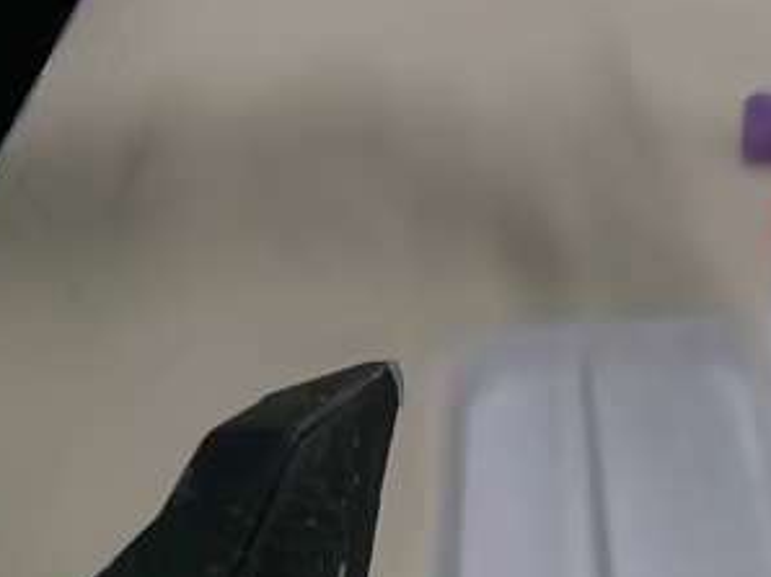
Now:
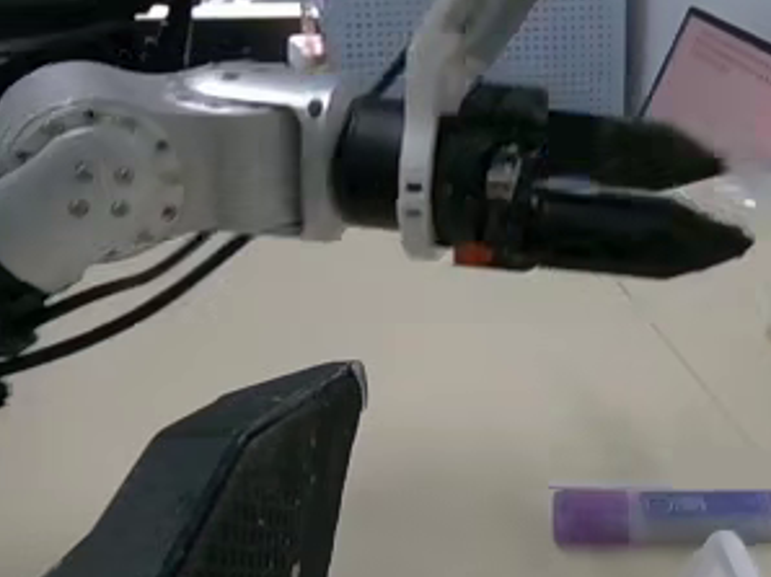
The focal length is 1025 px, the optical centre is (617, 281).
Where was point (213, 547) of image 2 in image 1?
on the gripper
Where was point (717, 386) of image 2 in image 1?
out of view
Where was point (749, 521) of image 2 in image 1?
out of view
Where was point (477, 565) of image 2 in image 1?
[643, 176]
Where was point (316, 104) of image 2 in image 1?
out of view
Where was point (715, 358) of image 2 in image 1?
out of view
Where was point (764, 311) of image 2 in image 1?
out of view
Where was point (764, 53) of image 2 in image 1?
out of view
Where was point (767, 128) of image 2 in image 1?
out of view
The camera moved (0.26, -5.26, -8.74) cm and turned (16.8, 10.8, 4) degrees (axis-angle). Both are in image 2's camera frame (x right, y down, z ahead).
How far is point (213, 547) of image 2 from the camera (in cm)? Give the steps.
In image 1: it moves with the camera, so can't triangulate
Depth ≈ 6.9 cm
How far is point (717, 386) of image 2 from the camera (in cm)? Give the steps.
In image 1: out of view, so can't triangulate
Depth ≈ 60.0 cm
